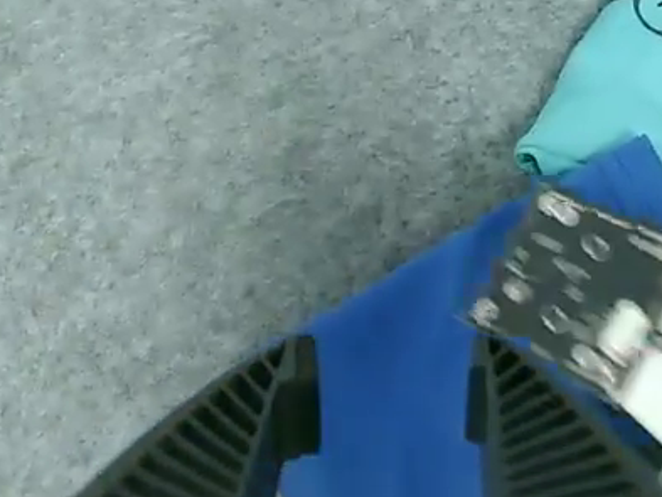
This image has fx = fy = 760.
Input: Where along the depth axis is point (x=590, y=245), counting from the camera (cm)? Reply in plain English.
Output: The depth is 17 centimetres.
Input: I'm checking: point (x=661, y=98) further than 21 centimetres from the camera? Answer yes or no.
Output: yes
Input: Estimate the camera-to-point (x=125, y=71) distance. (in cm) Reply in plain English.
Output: About 36 centimetres from the camera.
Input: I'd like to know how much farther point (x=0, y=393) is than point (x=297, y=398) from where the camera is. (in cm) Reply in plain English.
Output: 19 centimetres farther.
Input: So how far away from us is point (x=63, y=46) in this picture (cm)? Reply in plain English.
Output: 37 centimetres or so.
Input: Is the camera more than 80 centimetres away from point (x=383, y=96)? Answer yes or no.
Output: no
